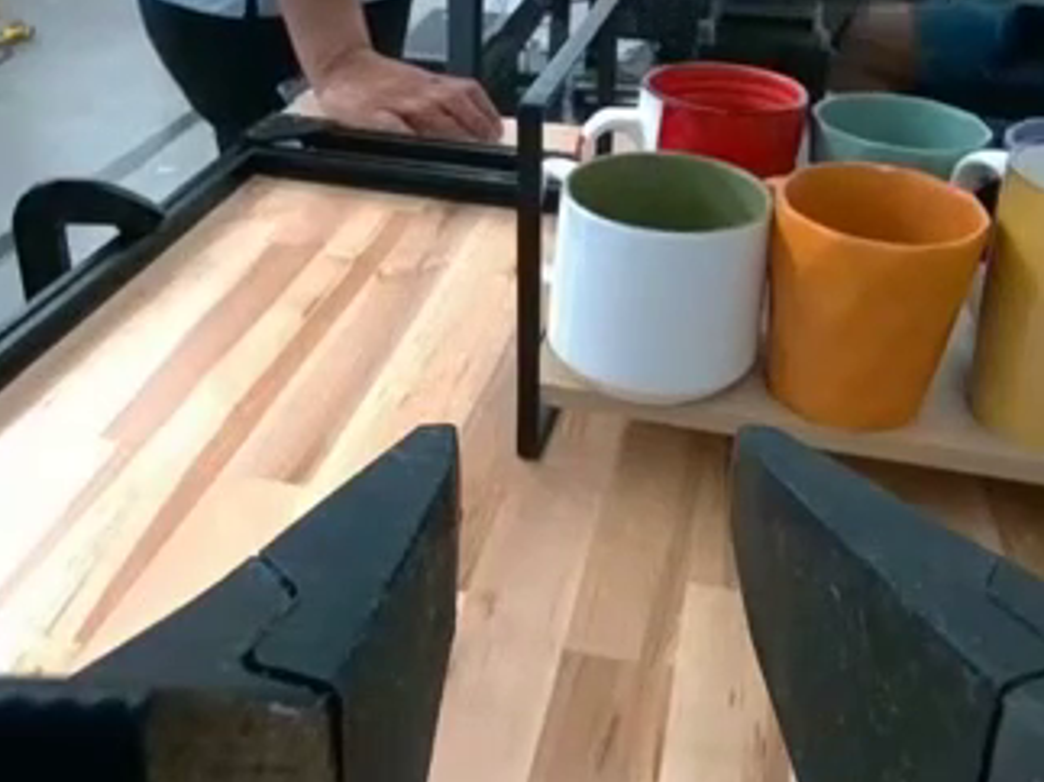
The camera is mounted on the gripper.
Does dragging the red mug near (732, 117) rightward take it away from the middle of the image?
Yes
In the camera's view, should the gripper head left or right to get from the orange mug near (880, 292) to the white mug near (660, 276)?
Left
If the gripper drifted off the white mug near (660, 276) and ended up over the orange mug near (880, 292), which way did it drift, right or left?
Right
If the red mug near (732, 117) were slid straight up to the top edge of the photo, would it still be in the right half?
Yes
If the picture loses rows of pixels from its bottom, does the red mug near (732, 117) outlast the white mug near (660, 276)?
Yes
